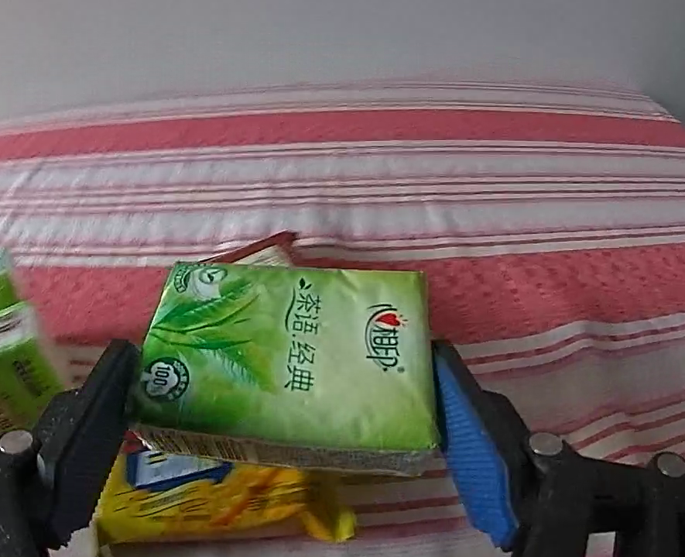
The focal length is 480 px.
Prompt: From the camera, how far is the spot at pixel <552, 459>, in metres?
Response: That's 0.077 m.

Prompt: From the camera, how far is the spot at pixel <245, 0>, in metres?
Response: That's 0.317 m.

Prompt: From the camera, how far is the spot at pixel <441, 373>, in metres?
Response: That's 0.105 m.

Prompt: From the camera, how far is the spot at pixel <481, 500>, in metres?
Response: That's 0.080 m.

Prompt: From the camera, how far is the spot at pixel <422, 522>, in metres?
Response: That's 0.138 m.

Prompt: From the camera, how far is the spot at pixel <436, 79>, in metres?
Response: That's 0.382 m.

